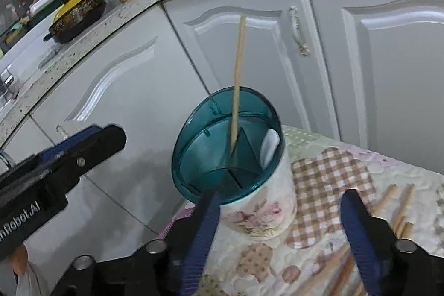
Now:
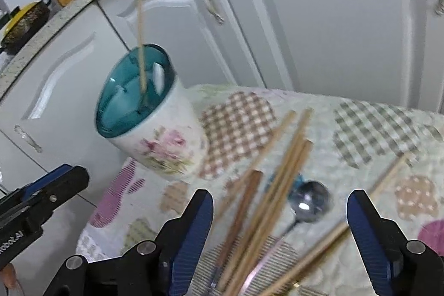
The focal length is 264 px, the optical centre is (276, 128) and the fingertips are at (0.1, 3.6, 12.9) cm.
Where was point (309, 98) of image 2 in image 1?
[410, 170]
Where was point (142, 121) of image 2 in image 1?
[243, 192]
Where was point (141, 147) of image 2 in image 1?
[234, 217]
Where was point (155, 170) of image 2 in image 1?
[238, 232]
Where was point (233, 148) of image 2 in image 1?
[326, 215]
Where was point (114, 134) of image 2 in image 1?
[197, 192]
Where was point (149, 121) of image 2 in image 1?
[252, 194]
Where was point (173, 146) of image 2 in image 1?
[269, 216]
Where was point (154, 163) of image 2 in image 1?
[241, 228]
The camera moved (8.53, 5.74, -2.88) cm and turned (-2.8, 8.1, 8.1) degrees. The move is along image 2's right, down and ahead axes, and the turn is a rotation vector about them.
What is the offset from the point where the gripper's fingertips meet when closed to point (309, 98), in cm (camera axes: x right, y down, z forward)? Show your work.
Match in image 1: (410, 170)
Lens distortion: too large to triangulate
Estimated depth ≈ 34.9 cm
Right of the camera = (x - centre x) × depth / focal length = (309 - 276) × 34.9 / 264 = 4.4 cm
Down from the camera = (y - centre y) × depth / focal length = (98 - 128) × 34.9 / 264 = -4.0 cm
Offset = (right, down, depth) - fingertips = (4.4, -4.0, 34.9) - (0.1, 3.6, 12.9) = (4.3, -7.6, 22.0) cm
Between the fingers? no
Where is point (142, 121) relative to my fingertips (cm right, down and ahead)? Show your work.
Match in image 1: (243, 192)
Lens distortion: too large to triangulate
Estimated depth ≈ 23.9 cm
Right of the camera ≈ -13.4 cm
Down from the camera ≈ -0.7 cm
Offset = (right, down, depth) - fingertips = (-13.4, -0.7, 23.9) - (0.1, 3.6, 12.9) = (-13.5, -4.3, 11.0) cm
Between the fingers? no
